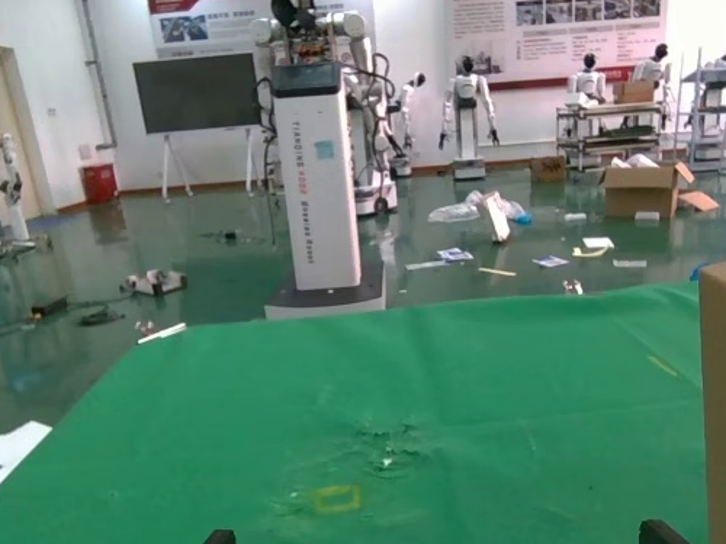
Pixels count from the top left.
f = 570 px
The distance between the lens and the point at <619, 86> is 5.76 meters.
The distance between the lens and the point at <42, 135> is 6.44 meters.
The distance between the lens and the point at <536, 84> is 6.23 meters.
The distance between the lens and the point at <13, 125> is 6.23 meters.
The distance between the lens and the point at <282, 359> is 0.68 meters.
